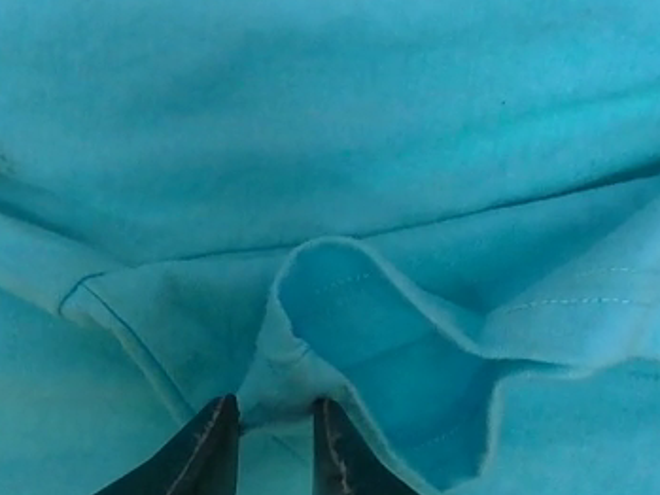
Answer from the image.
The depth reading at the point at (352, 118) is 16.8 centimeters.
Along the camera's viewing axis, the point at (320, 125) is 16.8 centimeters out.
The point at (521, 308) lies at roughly 15.2 centimeters from the camera.
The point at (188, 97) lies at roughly 16.6 centimeters from the camera.
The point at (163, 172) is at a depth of 16.8 centimeters.
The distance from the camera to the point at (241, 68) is 16.6 centimeters.
